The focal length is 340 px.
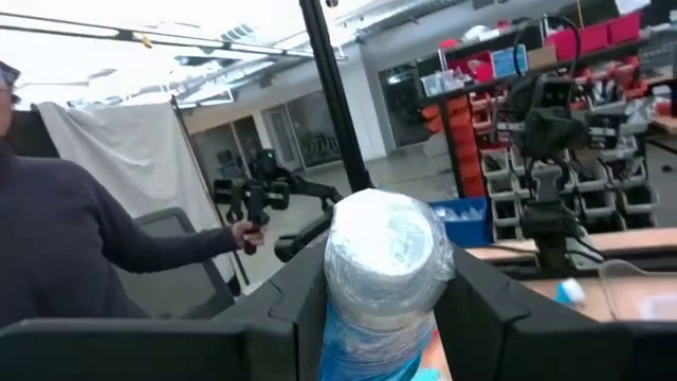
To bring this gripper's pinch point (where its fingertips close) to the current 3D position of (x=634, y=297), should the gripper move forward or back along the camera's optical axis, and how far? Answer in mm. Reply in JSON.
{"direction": "forward", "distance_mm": 465}

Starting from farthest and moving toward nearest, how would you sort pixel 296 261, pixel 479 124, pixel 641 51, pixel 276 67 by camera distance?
pixel 276 67 → pixel 479 124 → pixel 641 51 → pixel 296 261

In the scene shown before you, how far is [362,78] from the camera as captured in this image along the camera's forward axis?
5278 mm

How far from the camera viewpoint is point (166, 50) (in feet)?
12.516

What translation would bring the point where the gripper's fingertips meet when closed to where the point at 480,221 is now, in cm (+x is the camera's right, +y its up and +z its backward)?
(92.8, -17.8, -216.2)

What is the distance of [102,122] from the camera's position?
211.7 centimetres

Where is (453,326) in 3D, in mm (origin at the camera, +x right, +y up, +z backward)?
(27, -32, -82)

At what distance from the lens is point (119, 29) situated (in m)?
3.207

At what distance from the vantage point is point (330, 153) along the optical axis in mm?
5334

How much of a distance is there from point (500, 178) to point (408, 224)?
8.476 feet

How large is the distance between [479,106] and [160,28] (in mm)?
3295

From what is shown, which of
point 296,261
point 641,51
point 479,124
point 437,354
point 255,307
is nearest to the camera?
point 255,307

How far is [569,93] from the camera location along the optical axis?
1.798 ft

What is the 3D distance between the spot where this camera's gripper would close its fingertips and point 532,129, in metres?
0.534

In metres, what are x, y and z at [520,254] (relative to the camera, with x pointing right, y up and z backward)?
(0.420, -0.145, -0.788)

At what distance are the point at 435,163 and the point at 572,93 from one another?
2588mm

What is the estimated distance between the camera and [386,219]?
8.8cm

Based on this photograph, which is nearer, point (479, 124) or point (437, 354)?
point (437, 354)

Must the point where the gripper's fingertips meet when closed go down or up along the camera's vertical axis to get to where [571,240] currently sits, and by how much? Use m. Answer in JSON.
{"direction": "down", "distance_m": 0.086}

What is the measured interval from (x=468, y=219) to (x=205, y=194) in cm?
201.3

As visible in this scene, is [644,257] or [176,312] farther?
[176,312]

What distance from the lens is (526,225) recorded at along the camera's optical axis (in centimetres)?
67.9

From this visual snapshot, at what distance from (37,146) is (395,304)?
7.753 feet

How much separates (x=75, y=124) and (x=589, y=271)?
246.9 centimetres

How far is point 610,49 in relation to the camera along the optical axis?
178.7cm

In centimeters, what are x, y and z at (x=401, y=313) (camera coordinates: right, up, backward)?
(1.5, -2.9, -8.1)

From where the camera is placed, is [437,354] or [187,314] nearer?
[437,354]
